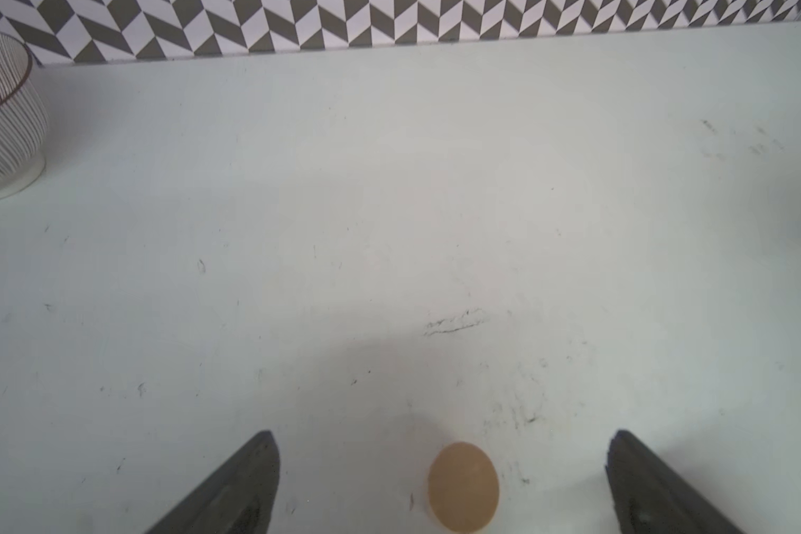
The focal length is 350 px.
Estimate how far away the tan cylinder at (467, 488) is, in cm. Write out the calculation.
Physical size: about 2.9 cm
Endpoints: (427, 488), (499, 488)
Size in pixels = 499 - 427 = 72 px
Depth = focal length * physical size / size in pixels = 350 * 2.9 / 72 = 14.1 cm
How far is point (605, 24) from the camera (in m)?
0.46
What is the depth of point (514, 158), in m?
0.29
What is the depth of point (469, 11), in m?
0.40
